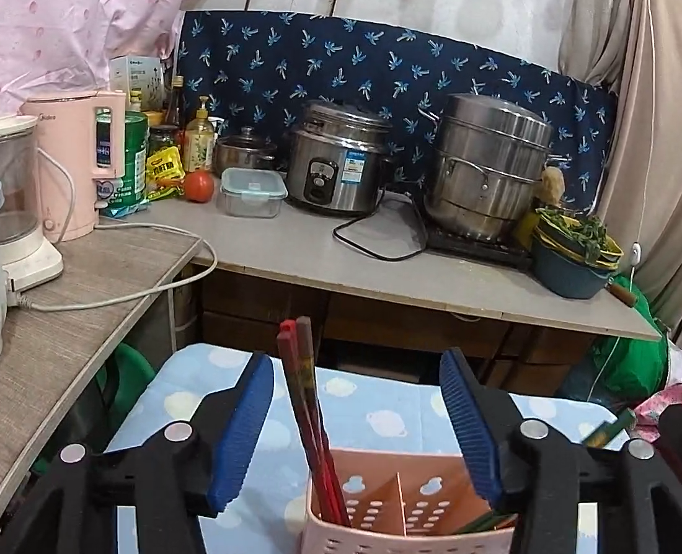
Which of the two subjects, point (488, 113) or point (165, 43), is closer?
point (488, 113)

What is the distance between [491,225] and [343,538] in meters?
0.793

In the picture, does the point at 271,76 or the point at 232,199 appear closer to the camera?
the point at 232,199

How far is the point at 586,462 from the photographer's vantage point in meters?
0.065

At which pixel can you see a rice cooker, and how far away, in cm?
(338, 158), 85.6 cm

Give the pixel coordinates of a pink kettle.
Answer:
(74, 165)

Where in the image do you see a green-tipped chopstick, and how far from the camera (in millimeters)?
(483, 524), 210 millimeters

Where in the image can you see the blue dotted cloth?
(384, 419)

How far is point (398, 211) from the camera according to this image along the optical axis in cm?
107.2

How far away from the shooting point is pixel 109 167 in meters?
0.565

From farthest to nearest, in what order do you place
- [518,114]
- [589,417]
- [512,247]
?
[512,247] → [518,114] → [589,417]

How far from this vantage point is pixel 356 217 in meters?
0.961

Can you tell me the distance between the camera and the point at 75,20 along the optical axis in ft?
1.667

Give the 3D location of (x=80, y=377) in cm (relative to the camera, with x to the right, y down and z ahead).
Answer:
(-26.9, 10.7, 31.8)

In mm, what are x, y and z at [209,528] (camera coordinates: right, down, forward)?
(-121, 231, 279)

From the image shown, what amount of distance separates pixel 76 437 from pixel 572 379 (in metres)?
1.221

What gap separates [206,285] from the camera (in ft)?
2.647

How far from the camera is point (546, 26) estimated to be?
0.981 meters

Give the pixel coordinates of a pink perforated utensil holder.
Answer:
(403, 543)

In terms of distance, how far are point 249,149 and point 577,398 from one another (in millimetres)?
1211

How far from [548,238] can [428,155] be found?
0.509 metres

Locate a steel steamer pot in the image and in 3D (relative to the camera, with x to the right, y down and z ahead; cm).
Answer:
(490,165), at (32.3, -24.1, 75.9)

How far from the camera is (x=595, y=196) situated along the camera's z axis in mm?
1016
